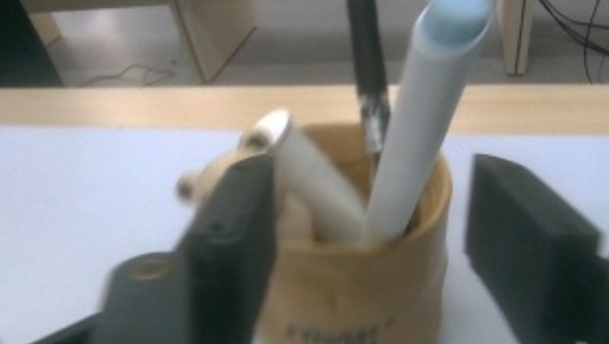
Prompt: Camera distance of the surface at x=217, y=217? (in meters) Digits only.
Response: 0.079

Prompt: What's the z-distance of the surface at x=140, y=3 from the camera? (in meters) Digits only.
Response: 1.687

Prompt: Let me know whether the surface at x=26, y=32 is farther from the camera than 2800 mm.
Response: nope

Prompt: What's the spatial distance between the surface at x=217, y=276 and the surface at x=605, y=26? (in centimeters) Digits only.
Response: 206.7

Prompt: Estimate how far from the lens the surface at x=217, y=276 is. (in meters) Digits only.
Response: 0.074

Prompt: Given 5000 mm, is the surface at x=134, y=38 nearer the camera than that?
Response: yep

